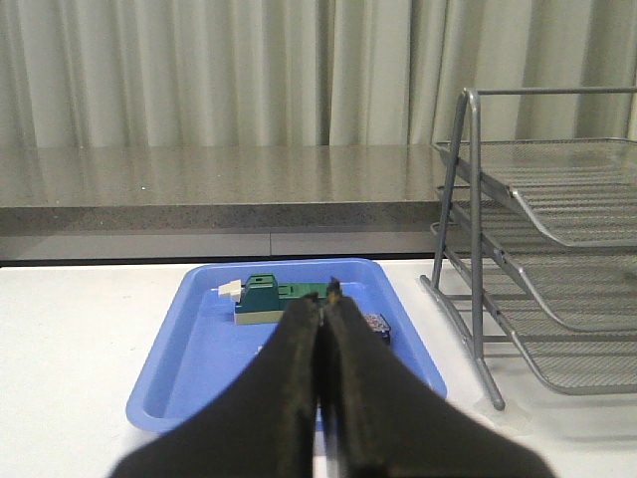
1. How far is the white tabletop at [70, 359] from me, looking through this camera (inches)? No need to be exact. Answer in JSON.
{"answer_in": 20}
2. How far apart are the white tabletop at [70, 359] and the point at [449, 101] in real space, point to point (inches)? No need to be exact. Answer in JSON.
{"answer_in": 40}
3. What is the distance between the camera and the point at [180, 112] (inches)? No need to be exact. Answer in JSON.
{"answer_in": 49}
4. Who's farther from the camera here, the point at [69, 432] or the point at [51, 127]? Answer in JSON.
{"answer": "point at [51, 127]"}
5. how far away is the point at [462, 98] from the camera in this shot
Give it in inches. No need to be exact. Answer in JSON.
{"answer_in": 19}
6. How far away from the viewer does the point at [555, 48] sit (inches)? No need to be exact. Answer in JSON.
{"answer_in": 47}
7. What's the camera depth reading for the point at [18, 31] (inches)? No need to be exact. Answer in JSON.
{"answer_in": 44}
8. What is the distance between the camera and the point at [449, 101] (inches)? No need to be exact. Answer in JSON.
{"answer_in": 48}
